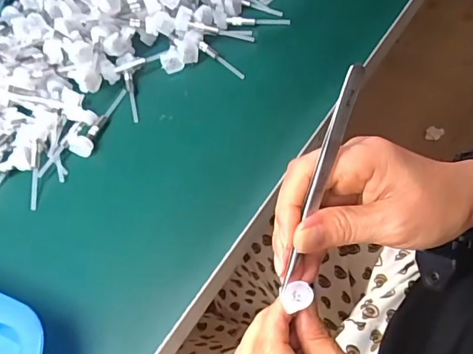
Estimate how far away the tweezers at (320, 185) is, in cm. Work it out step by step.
Edge pixels: (359, 64), (284, 286)
Physical size across the view ≈ 12.3 cm
Size in pixels = √((359 − 284)² + (286 − 64)²) = 234 px
Focal length ≈ 450 px
Distance from the camera = focal length × physical size / size in pixels = 450 × 12.3 / 234 = 23.7 cm
